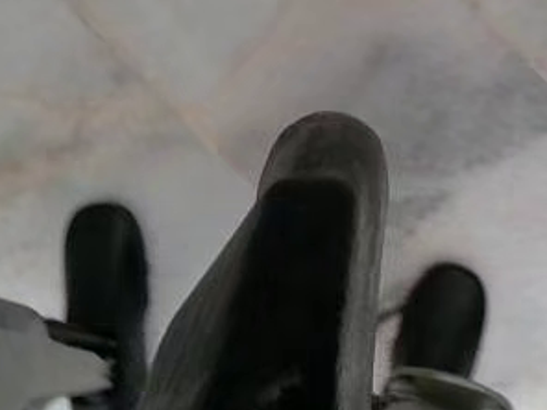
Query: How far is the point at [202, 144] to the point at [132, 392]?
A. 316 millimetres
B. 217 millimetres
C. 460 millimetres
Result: B. 217 millimetres
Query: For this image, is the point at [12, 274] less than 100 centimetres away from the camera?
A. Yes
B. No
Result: A. Yes
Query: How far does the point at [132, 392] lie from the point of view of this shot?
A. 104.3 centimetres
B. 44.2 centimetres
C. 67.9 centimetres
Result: C. 67.9 centimetres
